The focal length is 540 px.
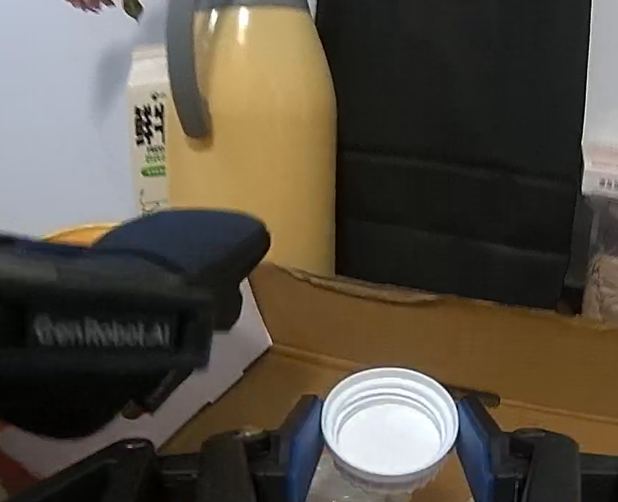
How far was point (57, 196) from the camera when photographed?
0.907 meters

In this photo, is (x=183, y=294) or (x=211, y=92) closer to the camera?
(x=183, y=294)

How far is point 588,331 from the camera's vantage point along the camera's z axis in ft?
0.921

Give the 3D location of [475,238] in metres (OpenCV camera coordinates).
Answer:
(0.142, -0.011, 0.447)

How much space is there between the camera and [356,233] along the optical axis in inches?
19.81

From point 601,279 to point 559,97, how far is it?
0.152m

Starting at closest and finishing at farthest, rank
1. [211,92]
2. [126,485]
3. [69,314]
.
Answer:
[126,485], [69,314], [211,92]

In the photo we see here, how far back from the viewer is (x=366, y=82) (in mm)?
468

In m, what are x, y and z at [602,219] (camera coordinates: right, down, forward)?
(0.230, -0.028, 0.377)

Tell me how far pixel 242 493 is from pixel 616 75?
52.5cm

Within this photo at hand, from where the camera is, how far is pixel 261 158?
374mm

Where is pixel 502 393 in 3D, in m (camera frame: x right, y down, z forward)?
(0.123, 0.092, 0.321)

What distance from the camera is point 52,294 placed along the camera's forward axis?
0.093m

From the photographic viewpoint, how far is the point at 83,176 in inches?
33.60

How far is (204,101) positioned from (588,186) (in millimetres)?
275

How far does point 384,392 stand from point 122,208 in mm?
771

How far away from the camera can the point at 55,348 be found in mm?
95

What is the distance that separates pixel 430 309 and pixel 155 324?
0.240m

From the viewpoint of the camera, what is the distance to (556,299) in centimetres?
41.7

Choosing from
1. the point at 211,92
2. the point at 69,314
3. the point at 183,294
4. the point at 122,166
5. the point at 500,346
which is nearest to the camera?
the point at 69,314

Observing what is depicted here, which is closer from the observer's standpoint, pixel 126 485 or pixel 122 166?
pixel 126 485

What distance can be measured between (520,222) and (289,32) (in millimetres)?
241

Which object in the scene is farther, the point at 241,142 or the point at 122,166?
the point at 122,166
